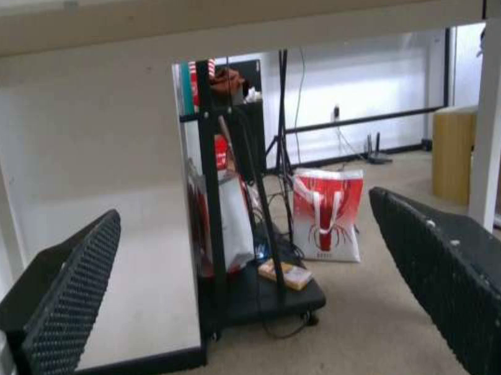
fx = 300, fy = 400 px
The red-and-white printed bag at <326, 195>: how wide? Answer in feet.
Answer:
0.9 feet
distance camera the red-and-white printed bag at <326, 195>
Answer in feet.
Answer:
4.4 feet
